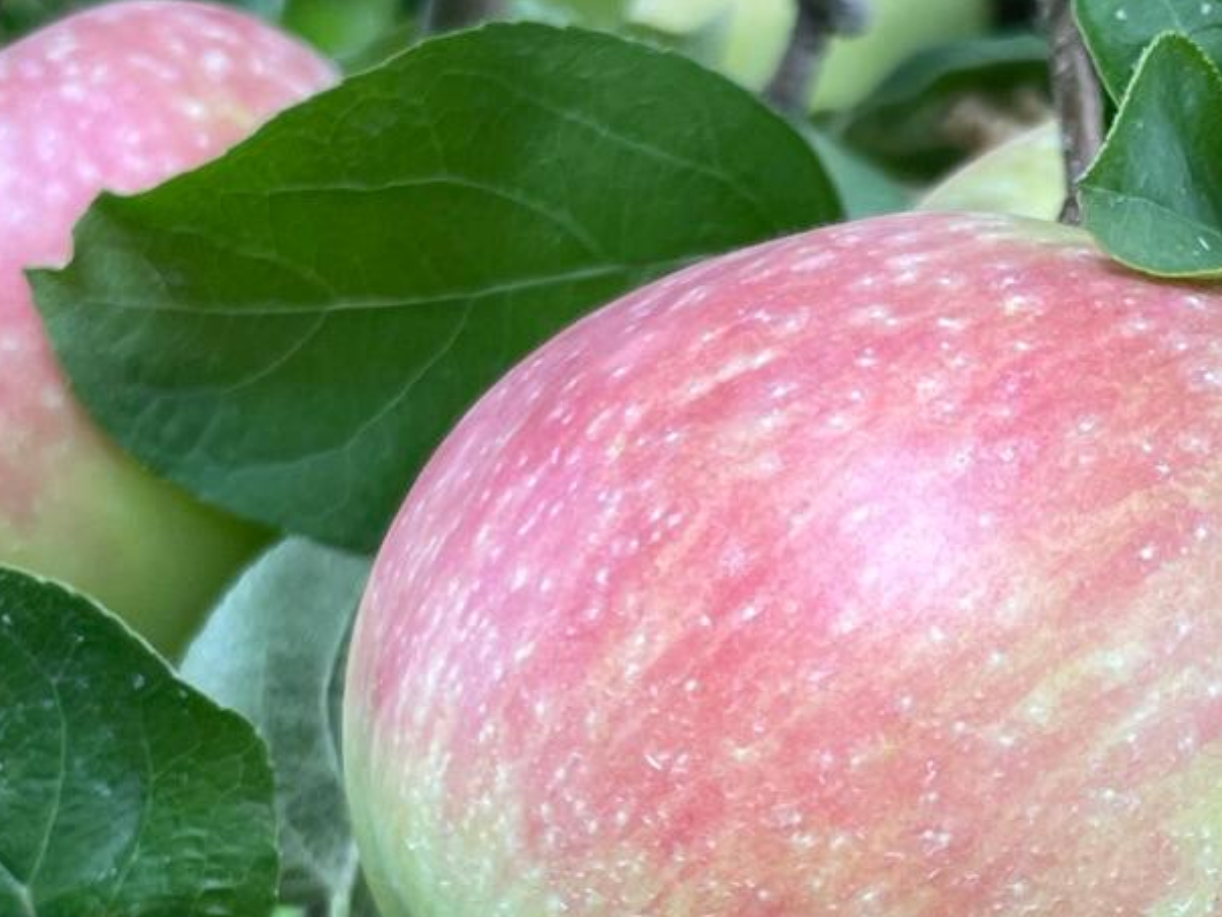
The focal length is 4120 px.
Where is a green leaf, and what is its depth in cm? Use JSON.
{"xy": [401, 256], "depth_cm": 31.9}
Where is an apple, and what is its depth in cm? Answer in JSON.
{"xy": [962, 802], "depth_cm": 25.3}
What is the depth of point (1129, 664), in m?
0.255
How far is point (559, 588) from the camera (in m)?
0.267
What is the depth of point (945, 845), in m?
0.252
